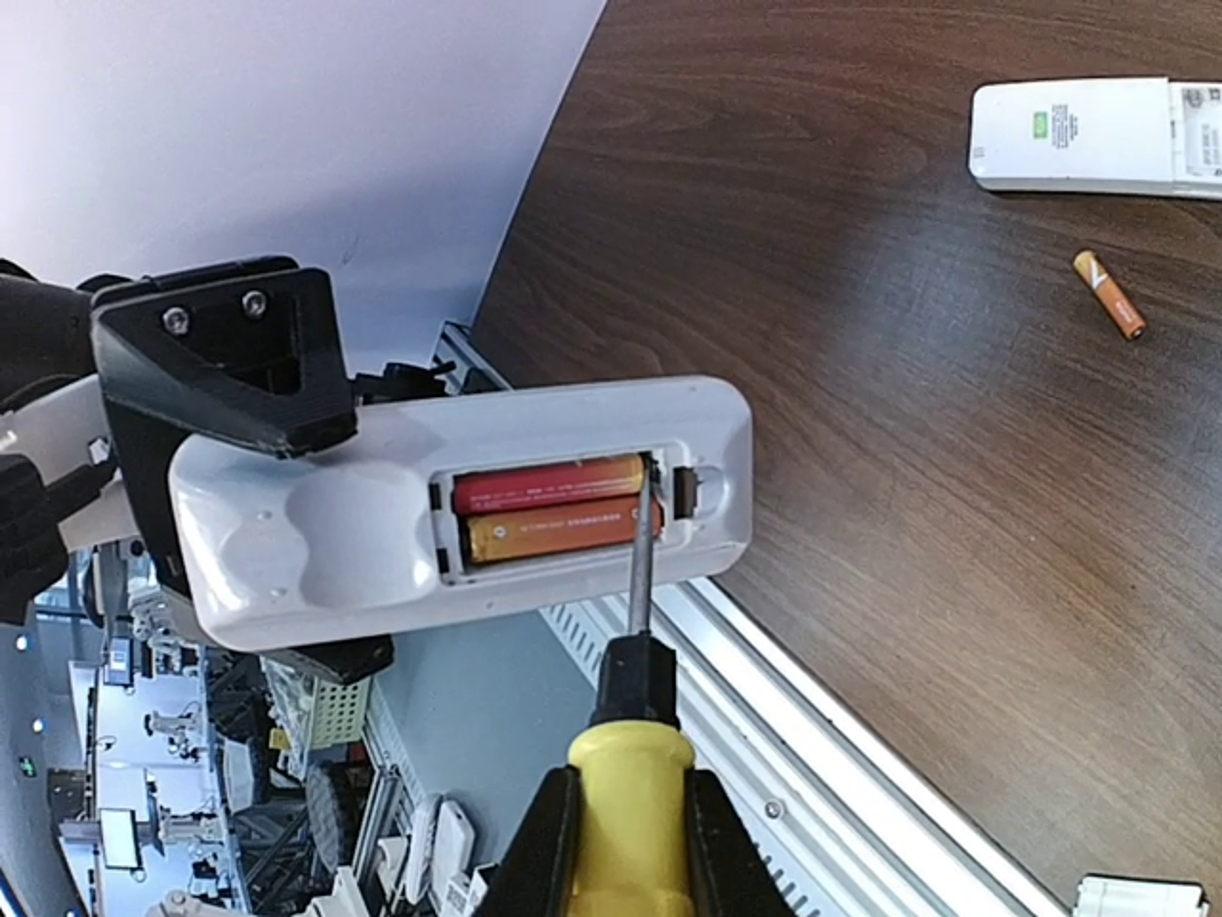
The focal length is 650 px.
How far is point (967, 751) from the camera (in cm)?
24.7
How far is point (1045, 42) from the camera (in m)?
0.238
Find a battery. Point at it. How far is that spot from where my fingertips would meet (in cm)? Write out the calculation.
Where the fingertips would meet: pixel (630, 802), depth ≈ 9.2 cm
Battery: pixel (596, 524), depth ≈ 13.8 cm
Ahead = object depth − fingertip depth = 13.8 − 9.2 = 4.6 cm
Right of the fingertips ≈ -0.7 cm
Down from the fingertips ≈ -4.0 cm
Total distance = √(ahead² + right² + down²) = √(4.6² + (-0.7)² + (-4.0)²) = 6.1 cm
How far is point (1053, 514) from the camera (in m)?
0.235
